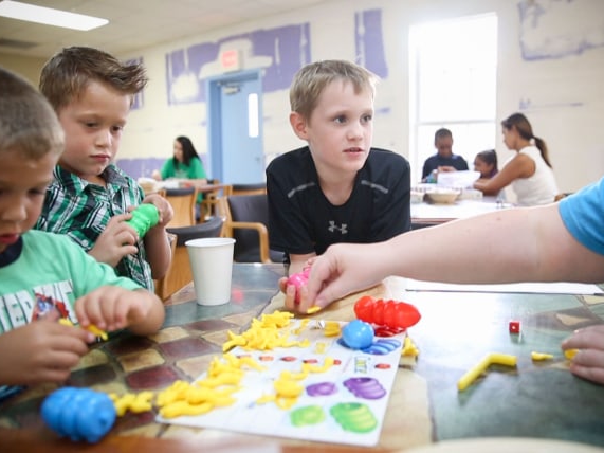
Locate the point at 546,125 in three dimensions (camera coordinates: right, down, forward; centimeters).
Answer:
(252, -104, 490)

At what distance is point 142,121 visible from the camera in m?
8.97

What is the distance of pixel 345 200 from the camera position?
5.94 feet

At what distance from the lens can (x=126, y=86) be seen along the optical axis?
140 cm

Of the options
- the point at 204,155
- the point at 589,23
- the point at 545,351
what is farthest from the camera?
the point at 204,155

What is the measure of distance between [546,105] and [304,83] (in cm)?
400

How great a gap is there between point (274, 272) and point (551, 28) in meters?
4.72

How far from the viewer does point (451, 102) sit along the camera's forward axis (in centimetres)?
563

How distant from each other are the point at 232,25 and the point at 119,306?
7.16 metres

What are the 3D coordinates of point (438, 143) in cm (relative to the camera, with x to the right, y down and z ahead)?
(156, -95, 545)

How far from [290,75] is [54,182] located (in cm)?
566

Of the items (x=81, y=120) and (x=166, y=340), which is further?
(x=81, y=120)

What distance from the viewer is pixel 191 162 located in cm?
653

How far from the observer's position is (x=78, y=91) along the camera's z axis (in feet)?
4.38

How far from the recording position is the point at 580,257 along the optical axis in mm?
858

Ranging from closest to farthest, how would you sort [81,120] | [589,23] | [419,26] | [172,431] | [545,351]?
1. [172,431]
2. [545,351]
3. [81,120]
4. [589,23]
5. [419,26]

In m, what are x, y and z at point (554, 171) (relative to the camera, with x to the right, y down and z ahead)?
(2.65, -0.57, 4.97)

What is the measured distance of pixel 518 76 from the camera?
195 inches

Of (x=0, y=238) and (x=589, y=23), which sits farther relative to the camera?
(x=589, y=23)

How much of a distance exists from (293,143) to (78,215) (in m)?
5.55

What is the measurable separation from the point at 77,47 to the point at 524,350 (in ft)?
4.63

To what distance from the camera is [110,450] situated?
533mm

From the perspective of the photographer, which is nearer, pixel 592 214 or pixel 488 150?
pixel 592 214
